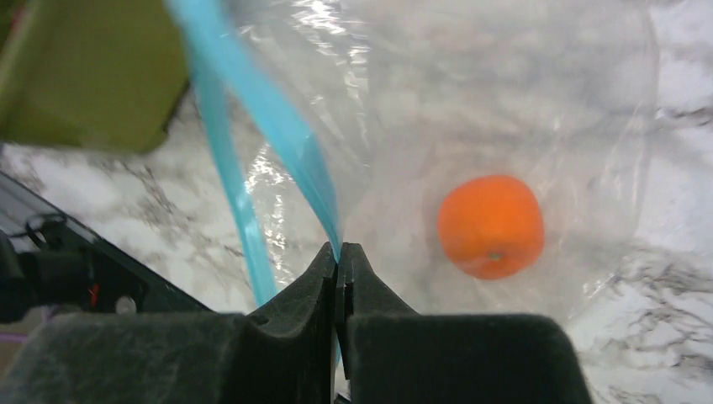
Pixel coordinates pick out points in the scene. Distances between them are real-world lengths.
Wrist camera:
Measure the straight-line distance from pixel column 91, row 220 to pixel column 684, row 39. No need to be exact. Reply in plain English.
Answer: I get 24 in.
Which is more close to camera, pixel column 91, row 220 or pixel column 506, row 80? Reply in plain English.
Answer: It's pixel column 506, row 80.
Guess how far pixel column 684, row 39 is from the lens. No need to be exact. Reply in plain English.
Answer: Somewhere near 10 in.
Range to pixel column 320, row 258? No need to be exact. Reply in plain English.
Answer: Around 5 in.
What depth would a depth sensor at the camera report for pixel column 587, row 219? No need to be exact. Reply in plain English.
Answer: Its depth is about 11 in.
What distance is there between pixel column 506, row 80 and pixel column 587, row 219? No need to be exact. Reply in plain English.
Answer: Approximately 5 in.
